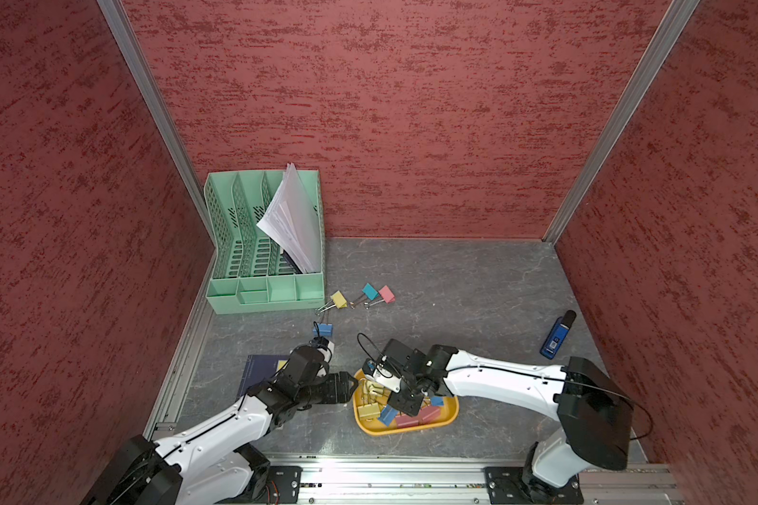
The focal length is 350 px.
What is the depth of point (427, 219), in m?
1.198
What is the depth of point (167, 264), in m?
0.964
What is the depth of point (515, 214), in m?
1.189
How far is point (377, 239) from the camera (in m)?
1.248
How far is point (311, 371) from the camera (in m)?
0.684
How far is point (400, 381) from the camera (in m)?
0.758
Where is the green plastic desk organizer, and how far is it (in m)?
(251, 272), 1.131 m
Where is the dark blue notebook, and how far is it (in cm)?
(259, 367), 92.9 cm
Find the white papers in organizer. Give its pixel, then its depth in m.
(291, 218), 0.958 m
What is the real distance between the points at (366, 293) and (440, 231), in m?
0.375
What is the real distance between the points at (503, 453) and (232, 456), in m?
0.595
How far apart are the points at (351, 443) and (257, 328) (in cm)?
41.6
